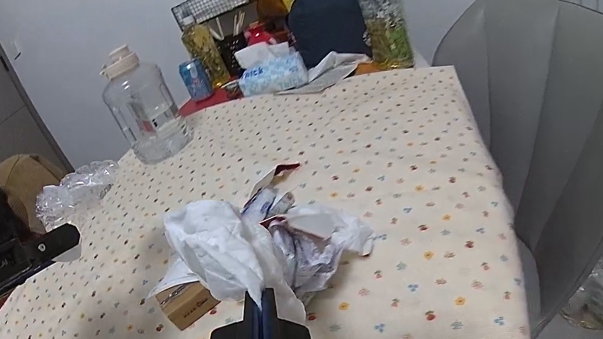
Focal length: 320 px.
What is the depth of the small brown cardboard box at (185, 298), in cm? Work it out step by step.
True size: about 3.4 cm
Opposite edges: (175, 286), (199, 317)
Size in pixels = sqrt((199 - 175)^2 + (317 - 286)^2) = 39 px
Depth = focal length * true size / size in pixels = 320 * 3.4 / 39 = 27.9 cm
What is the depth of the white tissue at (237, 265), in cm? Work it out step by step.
True size: about 3.5 cm
Opposite edges: (209, 290), (271, 237)
Size in pixels = sqrt((271 - 209)^2 + (290 - 237)^2) = 82 px
Depth = focal length * true size / size in pixels = 320 * 3.5 / 82 = 13.7 cm
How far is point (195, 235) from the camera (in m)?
0.138
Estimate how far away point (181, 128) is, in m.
0.583
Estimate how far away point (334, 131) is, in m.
0.432
